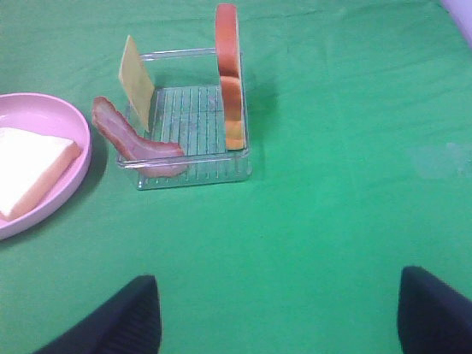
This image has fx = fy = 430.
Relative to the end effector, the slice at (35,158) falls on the left.
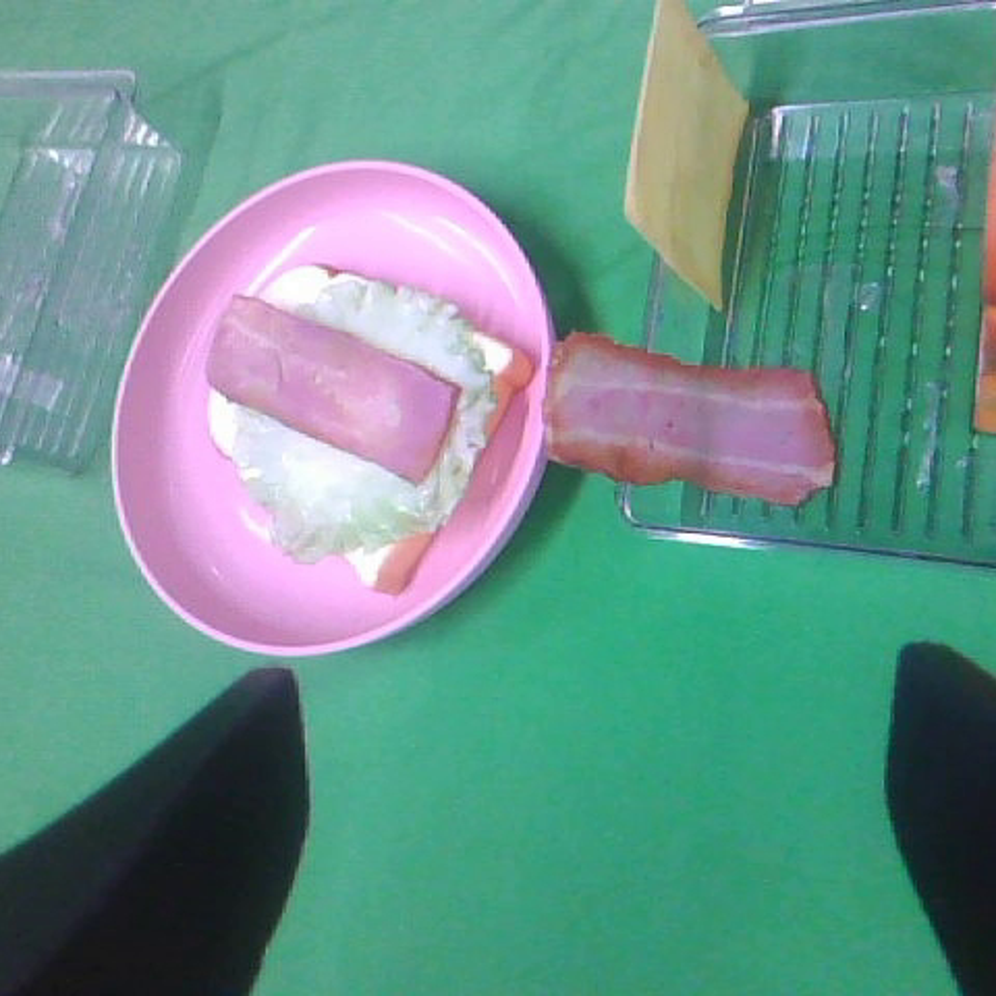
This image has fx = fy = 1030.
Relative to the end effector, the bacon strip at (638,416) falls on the right.
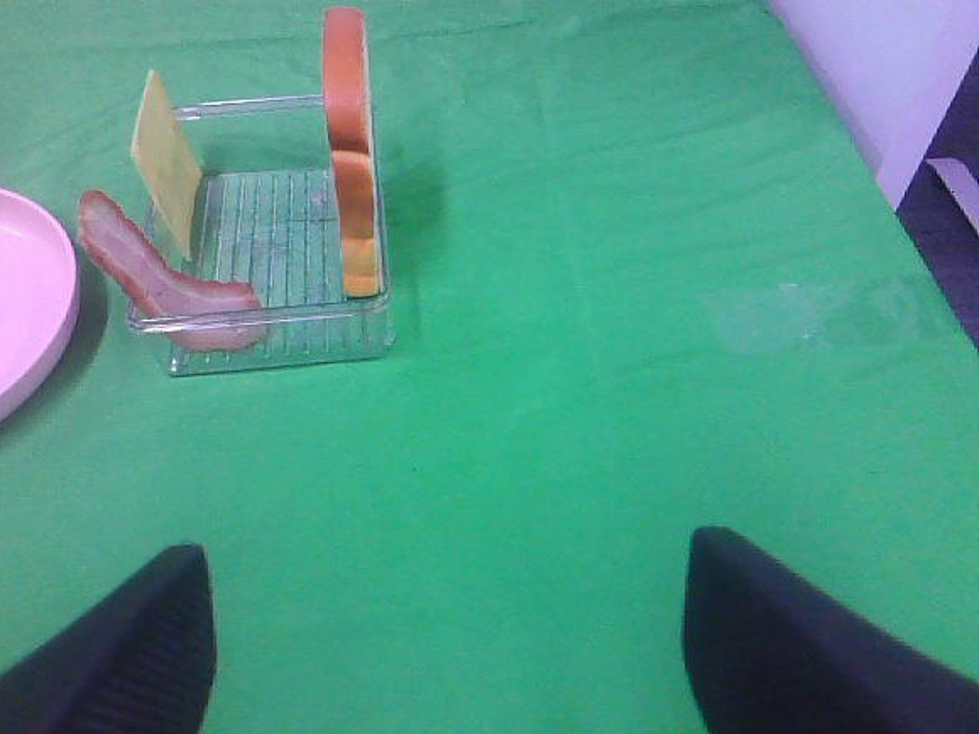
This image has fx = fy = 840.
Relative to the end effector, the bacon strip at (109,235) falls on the left.
